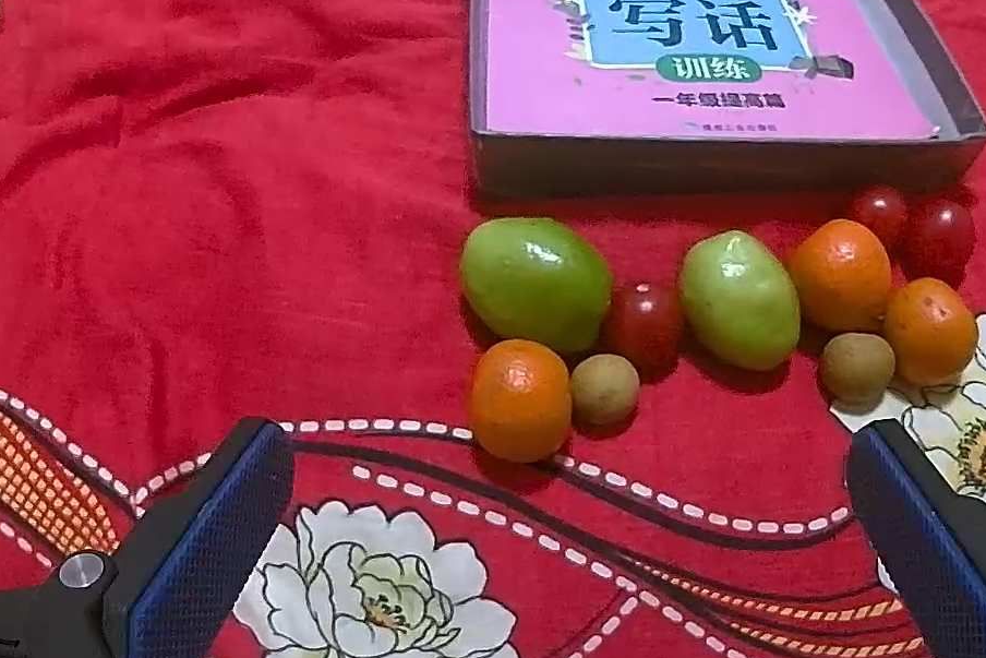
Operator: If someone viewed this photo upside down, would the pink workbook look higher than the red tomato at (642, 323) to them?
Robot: no
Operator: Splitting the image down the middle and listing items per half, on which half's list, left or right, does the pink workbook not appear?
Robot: left
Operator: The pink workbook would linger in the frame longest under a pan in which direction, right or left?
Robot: right
